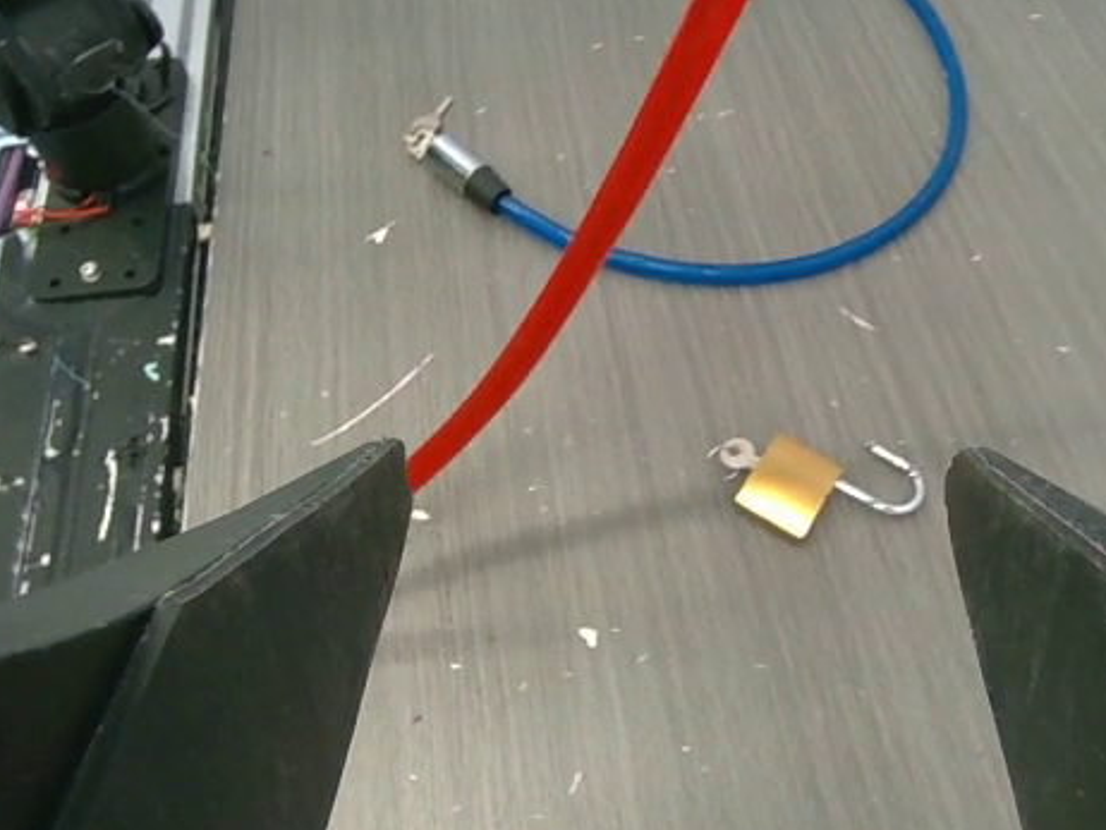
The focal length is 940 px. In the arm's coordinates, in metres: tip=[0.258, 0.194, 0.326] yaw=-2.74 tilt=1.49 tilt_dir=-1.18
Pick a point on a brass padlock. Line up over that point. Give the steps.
Brass padlock: at (788, 484)
Going straight down, the gripper lands at: (609, 811)
Gap right in the image ≈ 0.082 m
Gap up in the image ≈ 0.151 m
Image right, in the arm's axes = (cos(yaw), sin(yaw)) = (cos(-2.74), sin(-2.74)) = (-0.920, -0.391)
Image up, in the arm's axes = (-sin(yaw), cos(yaw)) = (0.391, -0.920)
Move = gap right · image right + gap up · image up = 0.082 · (-0.920, -0.391) + 0.151 · (0.391, -0.920) = (-0.016, -0.171) m
New position = tip + move = (0.258, 0.194) + (-0.016, -0.171) = (0.242, 0.023) m
Length of the move = √((-0.016)² + (-0.171)²) = 0.172 m
Lined up before moving (within 0.02 m)? 0.172 ≥ 0.02, so no
